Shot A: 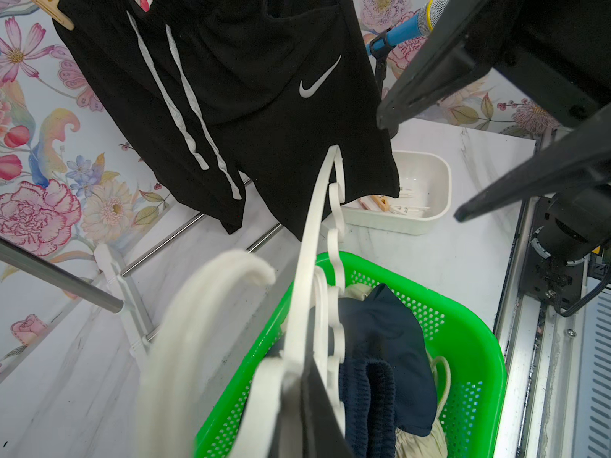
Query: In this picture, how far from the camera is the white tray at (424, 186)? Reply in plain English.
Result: Depth: 559 millimetres.
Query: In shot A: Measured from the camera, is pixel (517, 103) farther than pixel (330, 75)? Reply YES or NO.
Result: YES
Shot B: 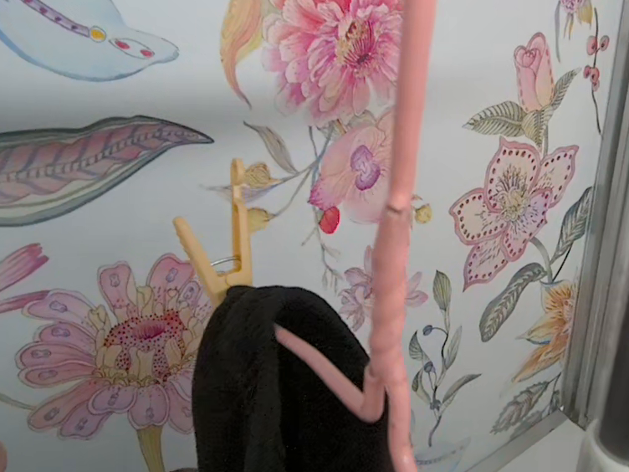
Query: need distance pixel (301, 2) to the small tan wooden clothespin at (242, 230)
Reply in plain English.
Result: Best guess: 153 millimetres.
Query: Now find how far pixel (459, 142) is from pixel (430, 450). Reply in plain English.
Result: Estimated: 346 millimetres.
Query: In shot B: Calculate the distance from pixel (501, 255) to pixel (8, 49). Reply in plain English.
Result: My estimate is 431 millimetres.
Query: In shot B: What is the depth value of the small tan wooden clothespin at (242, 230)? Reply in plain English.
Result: 429 millimetres from the camera.
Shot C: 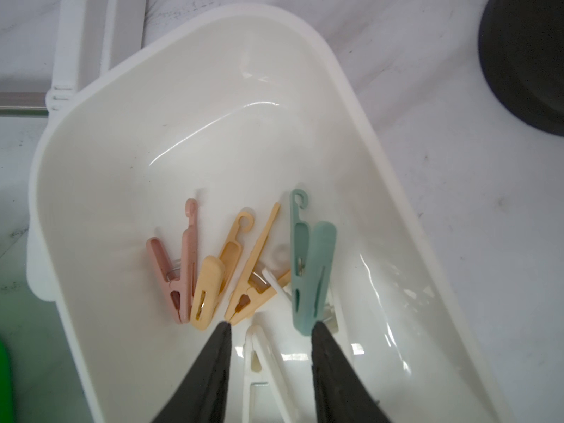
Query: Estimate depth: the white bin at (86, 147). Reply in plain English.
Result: 126 millimetres.
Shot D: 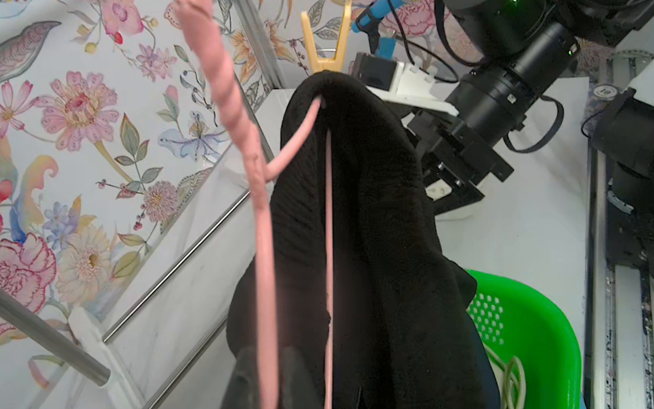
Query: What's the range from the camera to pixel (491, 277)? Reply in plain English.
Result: Its depth is about 462 millimetres.
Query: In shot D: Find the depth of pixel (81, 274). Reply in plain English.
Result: 708 millimetres.
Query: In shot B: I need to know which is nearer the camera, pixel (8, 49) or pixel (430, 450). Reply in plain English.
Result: That would be pixel (8, 49).
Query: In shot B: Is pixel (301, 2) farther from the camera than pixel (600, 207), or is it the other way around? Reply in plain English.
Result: It would be pixel (600, 207).
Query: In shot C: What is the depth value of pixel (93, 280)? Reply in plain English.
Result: That's 124 millimetres.
